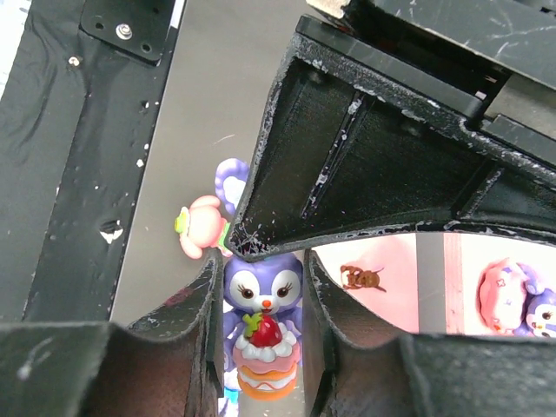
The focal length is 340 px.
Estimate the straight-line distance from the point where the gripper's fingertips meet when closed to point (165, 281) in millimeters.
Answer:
205

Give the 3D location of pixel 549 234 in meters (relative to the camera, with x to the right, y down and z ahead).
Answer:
(0.066, 0.006, 0.081)

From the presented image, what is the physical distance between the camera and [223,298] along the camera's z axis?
0.303 feet

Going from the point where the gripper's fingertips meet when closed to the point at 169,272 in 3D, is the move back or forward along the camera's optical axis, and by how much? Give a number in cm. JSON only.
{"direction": "forward", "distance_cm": 17.5}

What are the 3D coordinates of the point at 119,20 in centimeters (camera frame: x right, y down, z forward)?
(-14.4, -17.3, 30.6)

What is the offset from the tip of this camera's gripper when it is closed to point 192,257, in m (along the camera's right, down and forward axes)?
(-0.075, 0.022, 0.165)

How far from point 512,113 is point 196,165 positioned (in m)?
0.303

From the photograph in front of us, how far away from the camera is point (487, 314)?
0.796ft

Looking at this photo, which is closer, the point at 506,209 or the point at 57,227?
the point at 506,209

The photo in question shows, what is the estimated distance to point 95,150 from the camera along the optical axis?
293mm

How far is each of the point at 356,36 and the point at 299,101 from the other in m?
0.024

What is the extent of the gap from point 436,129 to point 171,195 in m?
0.286

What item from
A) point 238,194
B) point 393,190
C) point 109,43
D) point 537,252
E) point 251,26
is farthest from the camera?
point 251,26

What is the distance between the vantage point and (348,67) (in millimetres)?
82

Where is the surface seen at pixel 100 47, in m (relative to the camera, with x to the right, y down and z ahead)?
(-0.157, -0.145, 0.298)

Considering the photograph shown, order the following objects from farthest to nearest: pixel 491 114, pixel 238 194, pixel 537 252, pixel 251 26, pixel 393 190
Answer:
1. pixel 251 26
2. pixel 537 252
3. pixel 238 194
4. pixel 393 190
5. pixel 491 114

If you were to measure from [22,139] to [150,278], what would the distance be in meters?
0.153

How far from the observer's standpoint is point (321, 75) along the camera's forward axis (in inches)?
3.62

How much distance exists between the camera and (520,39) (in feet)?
0.212

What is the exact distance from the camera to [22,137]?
26.3 cm

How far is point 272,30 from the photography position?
405 millimetres

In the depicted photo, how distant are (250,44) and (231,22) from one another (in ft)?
0.101

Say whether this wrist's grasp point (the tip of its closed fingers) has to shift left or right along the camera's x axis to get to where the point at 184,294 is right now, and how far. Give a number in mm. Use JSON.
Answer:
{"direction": "left", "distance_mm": 22}

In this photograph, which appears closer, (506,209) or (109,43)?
(506,209)

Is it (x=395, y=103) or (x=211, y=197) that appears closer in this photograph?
(x=395, y=103)

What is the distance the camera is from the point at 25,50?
0.880 feet
